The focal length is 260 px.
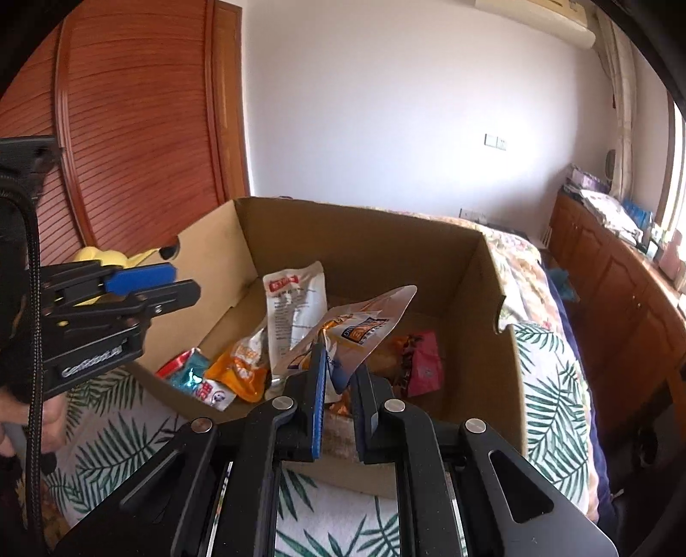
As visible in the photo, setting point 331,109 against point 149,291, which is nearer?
point 149,291

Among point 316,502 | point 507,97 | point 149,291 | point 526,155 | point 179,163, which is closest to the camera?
point 149,291

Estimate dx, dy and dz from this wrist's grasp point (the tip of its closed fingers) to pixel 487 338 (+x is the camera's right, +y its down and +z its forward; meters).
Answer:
(0.109, 0.003, 0.038)

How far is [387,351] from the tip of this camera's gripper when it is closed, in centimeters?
12.0

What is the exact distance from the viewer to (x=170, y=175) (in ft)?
2.667

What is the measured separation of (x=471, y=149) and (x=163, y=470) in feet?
6.460

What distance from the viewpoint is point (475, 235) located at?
23.8cm

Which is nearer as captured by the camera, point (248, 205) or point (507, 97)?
point (248, 205)

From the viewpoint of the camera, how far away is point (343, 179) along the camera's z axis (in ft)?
6.255

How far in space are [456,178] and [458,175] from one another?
31 millimetres

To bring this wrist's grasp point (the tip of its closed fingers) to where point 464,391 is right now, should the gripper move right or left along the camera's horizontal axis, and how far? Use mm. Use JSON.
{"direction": "right", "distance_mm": 99}

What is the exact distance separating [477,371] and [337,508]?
0.150m

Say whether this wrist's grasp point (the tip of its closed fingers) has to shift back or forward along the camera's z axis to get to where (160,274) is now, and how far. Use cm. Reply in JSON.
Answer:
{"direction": "forward", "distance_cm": 3.5}

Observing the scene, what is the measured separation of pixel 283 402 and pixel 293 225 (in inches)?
10.00

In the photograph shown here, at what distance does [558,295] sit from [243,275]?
3.439 feet

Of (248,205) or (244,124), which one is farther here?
(244,124)

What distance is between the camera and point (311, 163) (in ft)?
6.231

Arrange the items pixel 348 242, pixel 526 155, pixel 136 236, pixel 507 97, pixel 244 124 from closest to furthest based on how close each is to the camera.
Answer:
pixel 348 242
pixel 136 236
pixel 507 97
pixel 526 155
pixel 244 124

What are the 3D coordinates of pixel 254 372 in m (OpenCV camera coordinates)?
(-0.078, 0.084, 0.234)

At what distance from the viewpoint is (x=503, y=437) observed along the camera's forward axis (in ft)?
0.315

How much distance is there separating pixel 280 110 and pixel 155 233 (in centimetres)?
145.9

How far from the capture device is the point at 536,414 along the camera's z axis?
192 millimetres

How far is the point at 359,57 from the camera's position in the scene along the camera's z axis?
1289 millimetres

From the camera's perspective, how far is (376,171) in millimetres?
1793

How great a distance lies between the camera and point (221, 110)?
0.928 m

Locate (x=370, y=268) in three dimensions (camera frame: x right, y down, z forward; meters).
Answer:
(0.040, -0.019, 0.303)

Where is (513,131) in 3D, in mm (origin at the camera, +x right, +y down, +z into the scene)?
(1197, -1030, 1260)
